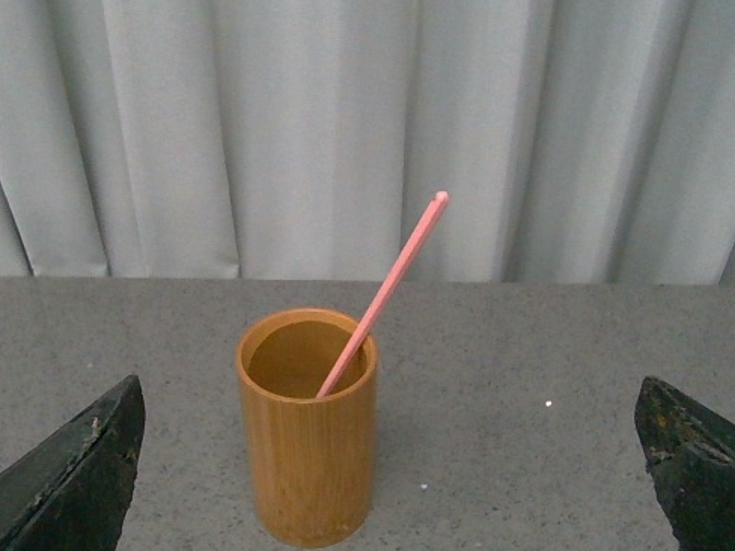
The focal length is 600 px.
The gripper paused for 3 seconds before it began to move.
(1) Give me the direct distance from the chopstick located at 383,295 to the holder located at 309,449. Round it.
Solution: About 9 centimeters
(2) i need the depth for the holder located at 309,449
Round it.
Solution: About 33 centimeters
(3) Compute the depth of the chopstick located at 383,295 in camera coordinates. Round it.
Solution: About 34 centimeters
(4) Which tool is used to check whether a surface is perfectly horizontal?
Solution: A spirit level
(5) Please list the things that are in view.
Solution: Brown cup, pink stick, grey surface, pale curtain, dark gripper fingers
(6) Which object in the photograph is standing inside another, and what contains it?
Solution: A pink stick is standing inside a brown cylindrical cup.
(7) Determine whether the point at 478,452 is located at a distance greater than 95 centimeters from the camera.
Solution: No
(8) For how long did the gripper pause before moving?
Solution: The gripper paused for 3 seconds.
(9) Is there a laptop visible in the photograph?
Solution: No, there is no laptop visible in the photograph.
